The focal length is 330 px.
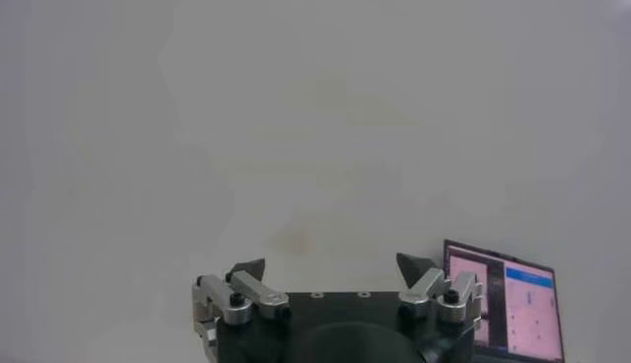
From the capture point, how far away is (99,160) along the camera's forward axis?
64.5cm

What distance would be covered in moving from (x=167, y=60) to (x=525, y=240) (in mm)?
1025

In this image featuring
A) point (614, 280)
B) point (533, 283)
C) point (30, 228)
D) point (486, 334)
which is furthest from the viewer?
point (614, 280)

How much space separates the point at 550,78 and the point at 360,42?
64.2 cm

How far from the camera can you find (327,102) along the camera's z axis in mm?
794

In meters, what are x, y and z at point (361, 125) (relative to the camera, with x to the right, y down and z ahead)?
(0.105, -0.147, 0.812)

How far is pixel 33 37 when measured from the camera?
635mm

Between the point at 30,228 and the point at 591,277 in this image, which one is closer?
the point at 30,228

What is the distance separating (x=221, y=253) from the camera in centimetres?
69.0

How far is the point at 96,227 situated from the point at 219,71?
1.341ft

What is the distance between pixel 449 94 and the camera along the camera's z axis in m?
0.89

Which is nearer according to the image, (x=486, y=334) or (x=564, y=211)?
(x=486, y=334)

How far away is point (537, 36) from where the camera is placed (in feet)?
3.34

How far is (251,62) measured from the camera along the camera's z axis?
75.3 cm

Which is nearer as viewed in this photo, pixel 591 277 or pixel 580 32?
pixel 591 277

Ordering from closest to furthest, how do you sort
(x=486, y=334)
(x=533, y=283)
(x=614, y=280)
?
(x=486, y=334)
(x=533, y=283)
(x=614, y=280)

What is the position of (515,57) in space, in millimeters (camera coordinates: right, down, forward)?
(591, -384, 978)

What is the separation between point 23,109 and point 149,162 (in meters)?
0.24

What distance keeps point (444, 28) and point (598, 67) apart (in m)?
0.60

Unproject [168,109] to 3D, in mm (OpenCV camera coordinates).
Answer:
(-321, -160, 691)

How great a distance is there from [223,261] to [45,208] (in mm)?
344

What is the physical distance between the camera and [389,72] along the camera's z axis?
2.788 ft

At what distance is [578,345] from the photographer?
914 mm
